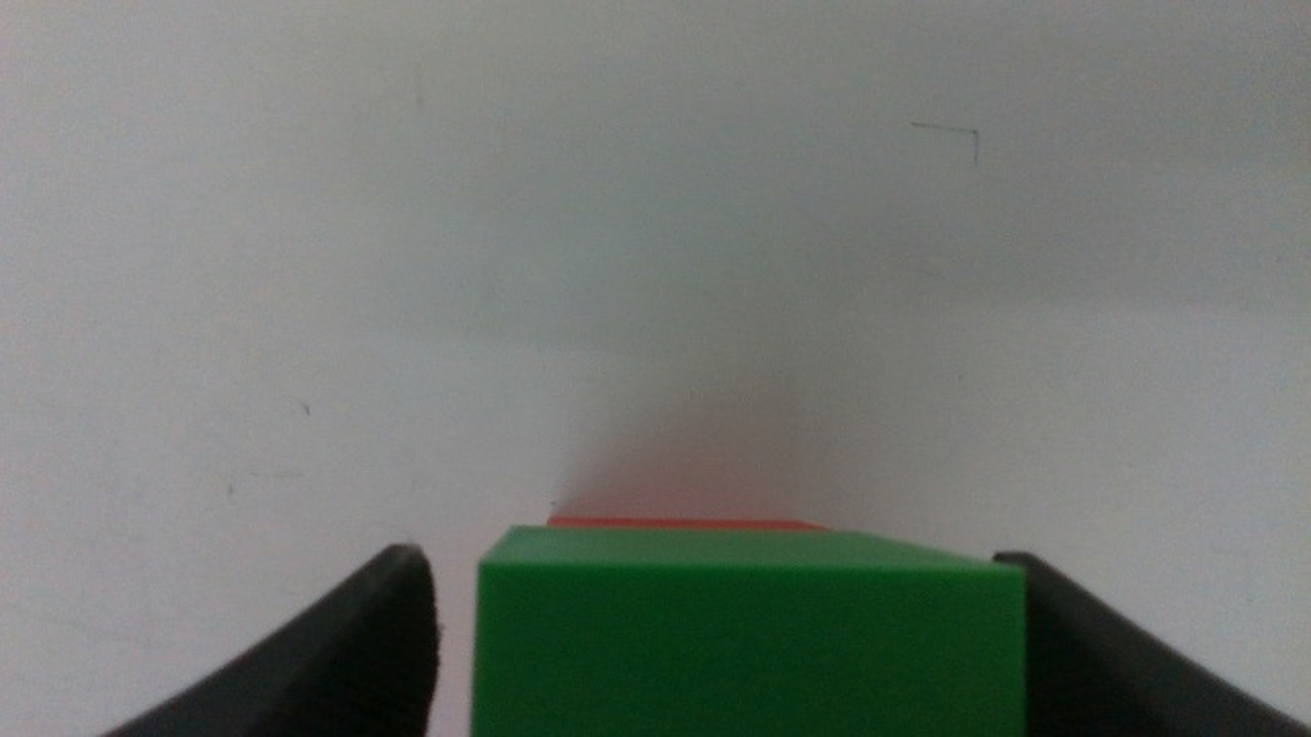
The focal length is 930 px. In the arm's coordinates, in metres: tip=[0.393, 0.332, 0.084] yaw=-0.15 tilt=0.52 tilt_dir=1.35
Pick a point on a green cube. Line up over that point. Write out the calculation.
Green cube: at (748, 623)
Spot straight below the gripper: (707, 613)
Error right in the image ≈ 0.001 m
Error up in the image ≈ 0.002 m
Image right, in the arm's axes = (cos(yaw), sin(yaw)) = (cos(-0.15), sin(-0.15)) = (0.989, -0.149)
Image up, in the arm's axes = (-sin(yaw), cos(yaw)) = (0.149, 0.989)
Move = error right * image right + error up * image up = 0.001 * (0.989, -0.149) + 0.002 * (0.149, 0.989) = (0.001, 0.002) m
Goal = tip + move = (0.393, 0.332) + (0.001, 0.002) = (0.394, 0.334) m
Length of the move = sqrt(0.001^2 + 0.002^2) = 0.002 m
Lined up before moving (within 0.02 m)? 0.002 < 0.02, so yes
